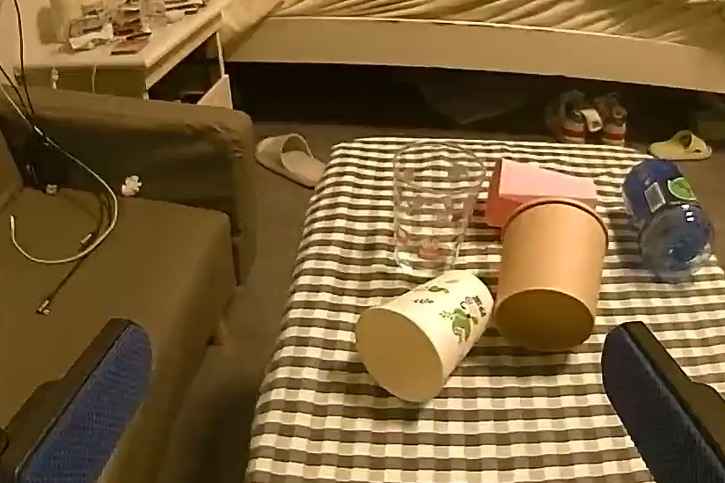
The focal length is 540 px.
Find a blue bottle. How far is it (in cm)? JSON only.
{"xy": [672, 228], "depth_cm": 42.0}
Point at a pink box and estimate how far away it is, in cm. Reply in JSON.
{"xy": [516, 184], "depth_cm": 46.5}
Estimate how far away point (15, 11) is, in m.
1.024
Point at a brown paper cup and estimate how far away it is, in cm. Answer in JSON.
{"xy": [555, 240], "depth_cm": 37.1}
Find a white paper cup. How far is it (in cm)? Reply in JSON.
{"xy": [419, 335], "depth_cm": 31.9}
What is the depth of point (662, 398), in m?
0.081
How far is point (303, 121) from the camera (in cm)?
176.9
